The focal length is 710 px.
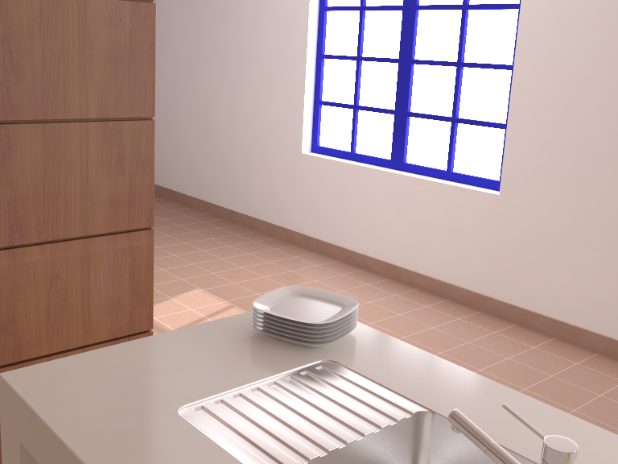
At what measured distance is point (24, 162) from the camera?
2.23m

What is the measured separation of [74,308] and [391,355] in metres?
1.30

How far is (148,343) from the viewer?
162 cm

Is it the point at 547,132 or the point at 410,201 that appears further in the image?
the point at 410,201

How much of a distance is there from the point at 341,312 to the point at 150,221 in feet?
3.72

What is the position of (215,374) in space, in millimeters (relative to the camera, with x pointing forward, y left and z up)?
(1484, 194, -295)

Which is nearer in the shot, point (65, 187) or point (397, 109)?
point (65, 187)

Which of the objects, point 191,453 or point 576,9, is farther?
point 576,9

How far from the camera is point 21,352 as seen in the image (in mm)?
2371

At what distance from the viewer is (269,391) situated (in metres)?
1.44

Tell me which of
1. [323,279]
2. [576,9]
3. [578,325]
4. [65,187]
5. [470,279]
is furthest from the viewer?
[323,279]

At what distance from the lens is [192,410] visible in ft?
4.41

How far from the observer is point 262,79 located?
5.56 m

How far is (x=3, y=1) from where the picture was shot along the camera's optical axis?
2.08m

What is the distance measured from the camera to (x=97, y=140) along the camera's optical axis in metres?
2.38

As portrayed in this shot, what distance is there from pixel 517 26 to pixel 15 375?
11.2ft

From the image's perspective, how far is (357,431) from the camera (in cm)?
131

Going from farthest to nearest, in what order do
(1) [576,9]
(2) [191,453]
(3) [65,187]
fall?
(1) [576,9] > (3) [65,187] > (2) [191,453]

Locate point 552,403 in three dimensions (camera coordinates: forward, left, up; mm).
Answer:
(3202, -1071, -751)

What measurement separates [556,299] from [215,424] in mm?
3030

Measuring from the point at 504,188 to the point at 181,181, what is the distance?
345 centimetres

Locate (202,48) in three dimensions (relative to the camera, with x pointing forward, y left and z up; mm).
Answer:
(6124, 927, 1591)

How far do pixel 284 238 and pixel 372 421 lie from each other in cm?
427
